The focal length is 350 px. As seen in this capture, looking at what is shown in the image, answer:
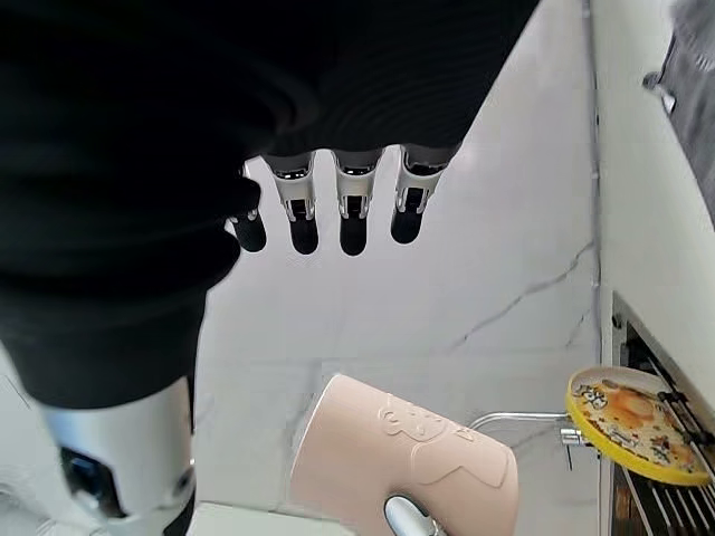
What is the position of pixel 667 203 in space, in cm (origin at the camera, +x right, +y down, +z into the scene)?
(34.9, -8.8, 37.5)

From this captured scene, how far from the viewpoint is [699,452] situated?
0.381 meters

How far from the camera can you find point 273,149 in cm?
8.8

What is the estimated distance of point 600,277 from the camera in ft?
2.273

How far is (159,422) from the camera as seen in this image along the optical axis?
8.1 centimetres

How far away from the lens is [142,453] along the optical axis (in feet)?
0.267

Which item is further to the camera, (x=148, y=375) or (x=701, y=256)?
(x=701, y=256)

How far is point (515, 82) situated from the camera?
63.4 cm

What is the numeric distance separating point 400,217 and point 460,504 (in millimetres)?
193

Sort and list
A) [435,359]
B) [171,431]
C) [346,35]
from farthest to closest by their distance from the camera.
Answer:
[435,359], [171,431], [346,35]

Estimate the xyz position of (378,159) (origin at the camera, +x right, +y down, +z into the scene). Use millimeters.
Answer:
(14, -50, 139)

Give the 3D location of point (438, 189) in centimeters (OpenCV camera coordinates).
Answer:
(20.5, -20.6, 74.9)

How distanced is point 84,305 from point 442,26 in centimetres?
7.5

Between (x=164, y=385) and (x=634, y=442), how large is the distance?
23.37 inches

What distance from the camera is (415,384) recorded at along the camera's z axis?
38.08 inches

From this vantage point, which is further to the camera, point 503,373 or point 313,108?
point 503,373

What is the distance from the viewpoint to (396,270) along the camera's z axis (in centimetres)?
85.1

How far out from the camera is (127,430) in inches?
2.96

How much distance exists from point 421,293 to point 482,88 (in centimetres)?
78.5

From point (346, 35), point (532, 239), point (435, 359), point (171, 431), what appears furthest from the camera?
point (435, 359)

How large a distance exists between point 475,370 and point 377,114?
901mm

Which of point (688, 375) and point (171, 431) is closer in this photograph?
point (171, 431)

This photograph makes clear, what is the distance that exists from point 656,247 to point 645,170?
94 millimetres
